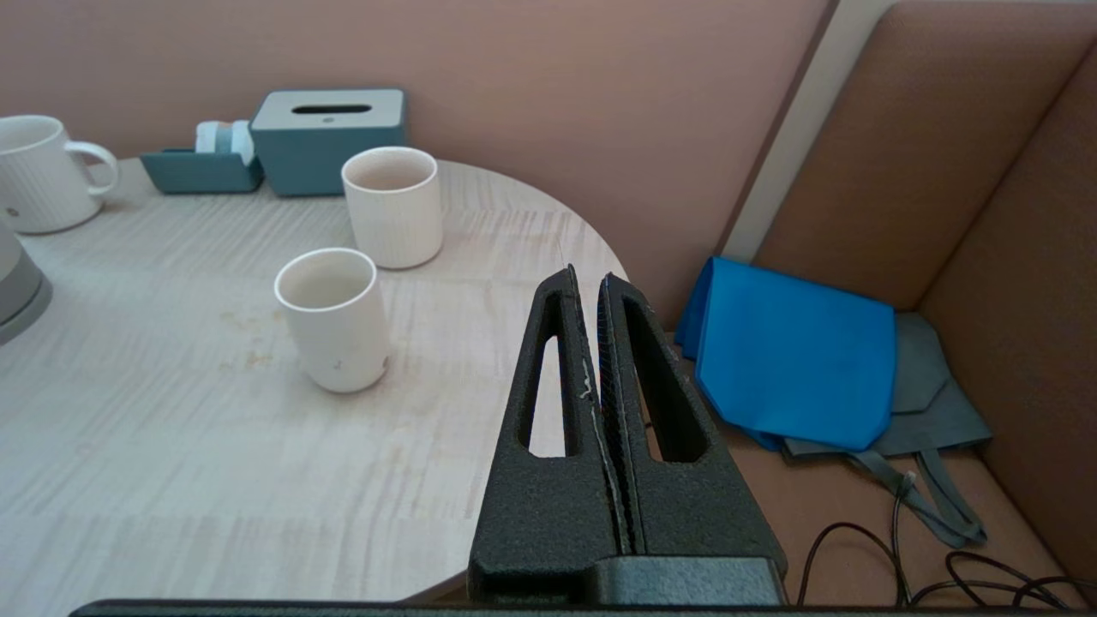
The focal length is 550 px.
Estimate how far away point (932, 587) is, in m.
0.621
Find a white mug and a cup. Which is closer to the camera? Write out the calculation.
White mug: at (326, 284), depth ≈ 43.2 cm
Cup: at (51, 200), depth ≈ 56.4 cm
Comparison: 43.2 < 56.4
Closer: white mug
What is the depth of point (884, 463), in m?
0.724
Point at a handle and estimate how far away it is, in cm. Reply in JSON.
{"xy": [78, 146], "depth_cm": 56.8}
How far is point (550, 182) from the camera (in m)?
0.804
